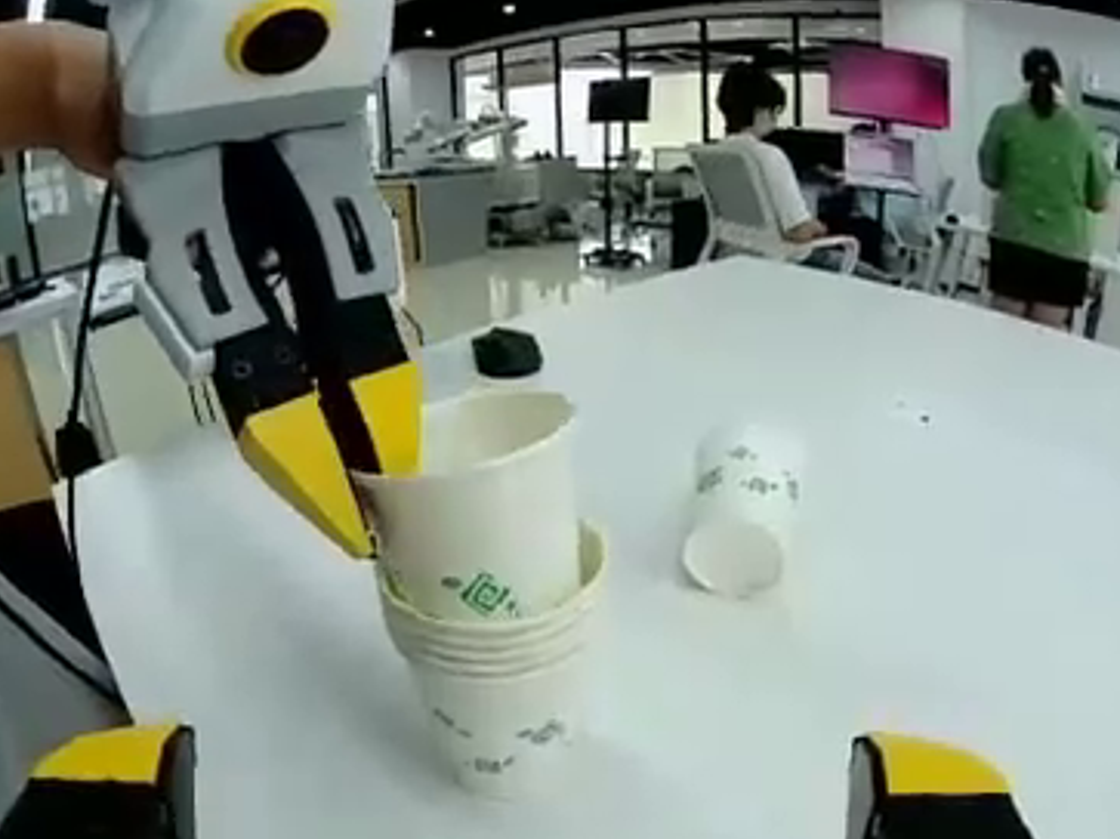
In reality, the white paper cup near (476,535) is 5.6 centimeters wide.
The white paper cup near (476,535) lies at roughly 16.7 centimeters from the camera.
